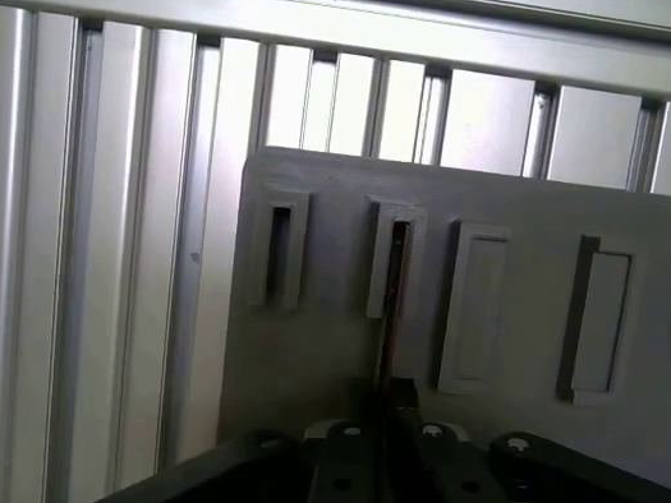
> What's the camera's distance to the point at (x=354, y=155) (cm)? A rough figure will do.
That's 18 cm.
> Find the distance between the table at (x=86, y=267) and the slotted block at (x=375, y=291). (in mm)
It comes to 102 mm.
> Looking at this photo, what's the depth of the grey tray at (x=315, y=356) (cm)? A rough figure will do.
The camera is 17 cm from the grey tray at (x=315, y=356).
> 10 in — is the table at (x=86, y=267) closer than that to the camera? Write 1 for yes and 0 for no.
1
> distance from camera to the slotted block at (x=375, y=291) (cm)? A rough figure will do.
It's about 16 cm away.
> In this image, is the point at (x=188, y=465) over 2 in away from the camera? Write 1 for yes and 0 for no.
1
